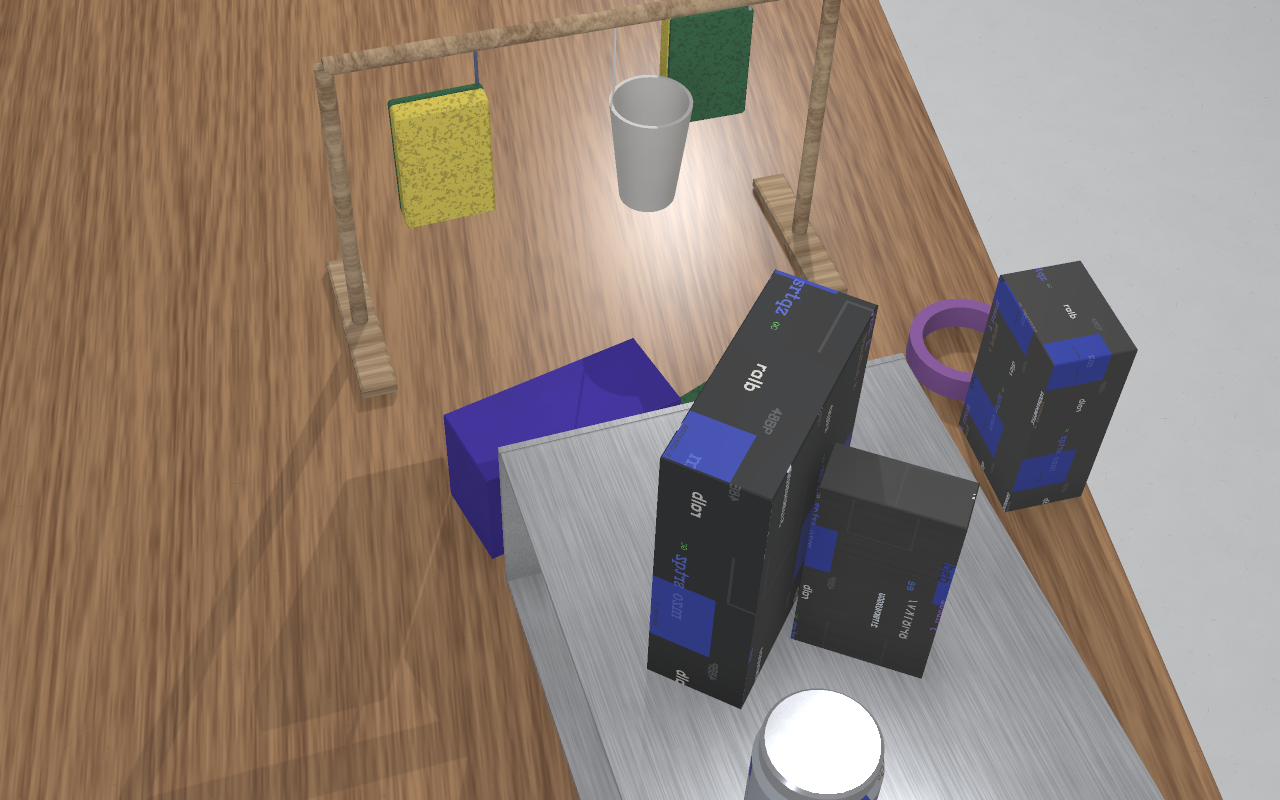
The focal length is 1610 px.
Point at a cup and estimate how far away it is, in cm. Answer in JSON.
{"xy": [649, 146], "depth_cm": 125.6}
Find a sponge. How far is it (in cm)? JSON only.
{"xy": [443, 154], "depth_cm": 123.7}
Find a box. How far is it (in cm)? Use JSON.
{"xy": [881, 558], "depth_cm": 91.4}
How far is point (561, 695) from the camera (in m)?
1.15
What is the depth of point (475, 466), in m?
1.17
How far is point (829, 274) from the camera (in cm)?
142.7
